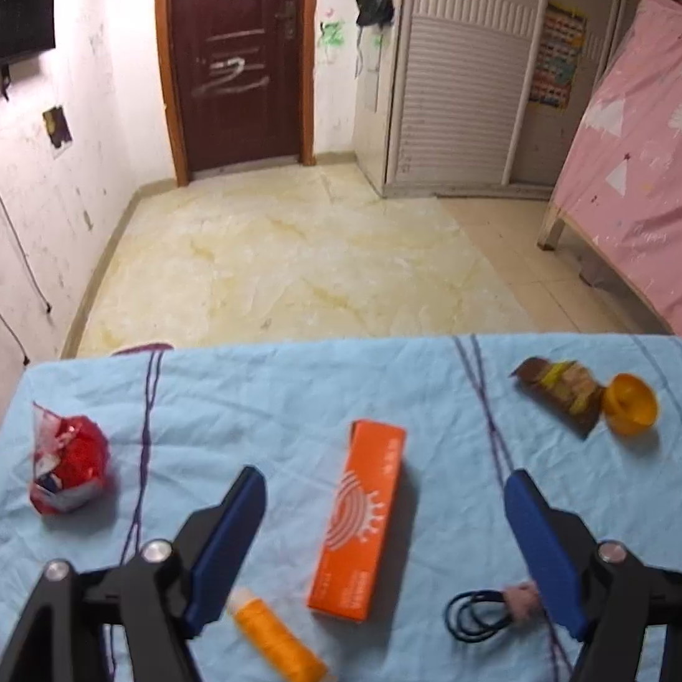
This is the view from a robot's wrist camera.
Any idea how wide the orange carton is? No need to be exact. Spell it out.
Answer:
twenty-three millimetres
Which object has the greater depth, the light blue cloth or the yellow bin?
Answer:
the yellow bin
